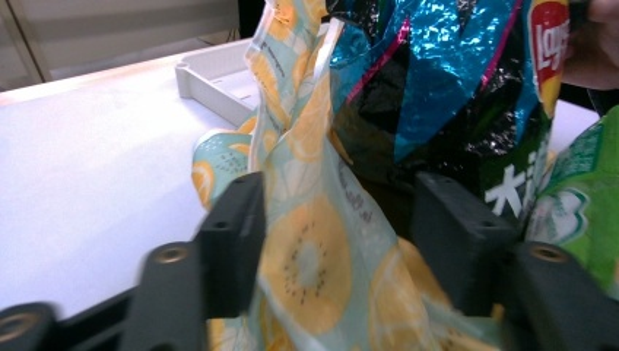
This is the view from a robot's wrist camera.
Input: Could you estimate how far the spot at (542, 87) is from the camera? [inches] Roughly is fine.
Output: 3 in
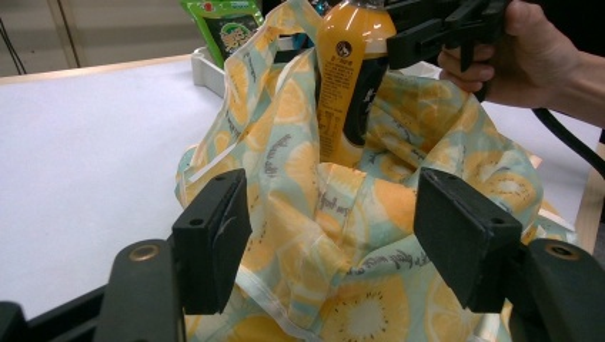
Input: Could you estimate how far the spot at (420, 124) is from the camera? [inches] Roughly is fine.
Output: 11 in
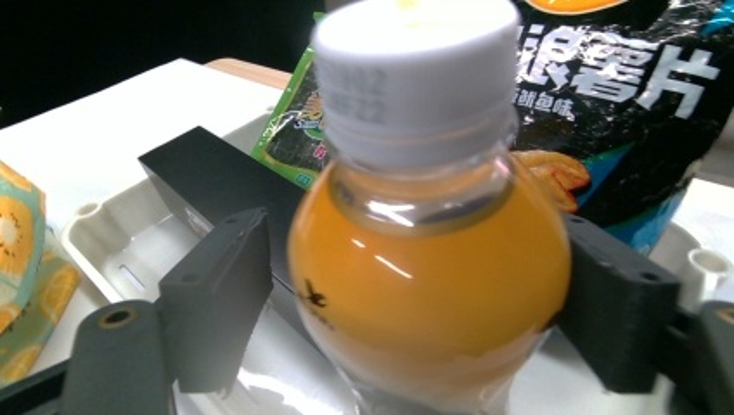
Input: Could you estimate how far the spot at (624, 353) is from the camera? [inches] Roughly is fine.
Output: 3 in
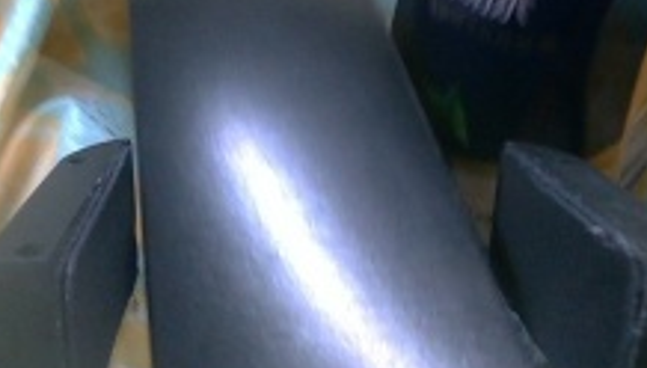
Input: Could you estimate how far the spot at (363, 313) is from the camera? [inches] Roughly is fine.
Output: 3 in
